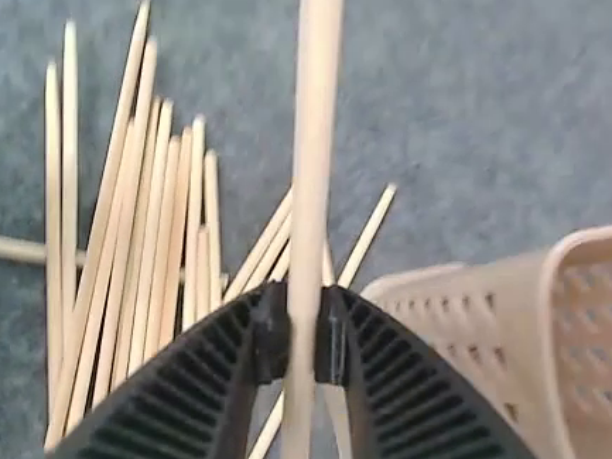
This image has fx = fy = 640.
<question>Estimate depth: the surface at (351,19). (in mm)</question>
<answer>322mm</answer>
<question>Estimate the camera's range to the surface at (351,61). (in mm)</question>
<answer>320mm</answer>
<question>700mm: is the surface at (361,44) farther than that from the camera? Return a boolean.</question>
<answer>false</answer>
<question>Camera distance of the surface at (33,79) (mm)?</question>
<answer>285mm</answer>
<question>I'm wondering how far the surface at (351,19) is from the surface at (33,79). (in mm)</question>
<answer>152mm</answer>
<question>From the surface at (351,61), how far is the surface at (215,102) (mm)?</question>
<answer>73mm</answer>
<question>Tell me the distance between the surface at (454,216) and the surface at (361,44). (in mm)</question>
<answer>101mm</answer>
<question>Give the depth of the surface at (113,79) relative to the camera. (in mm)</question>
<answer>292mm</answer>
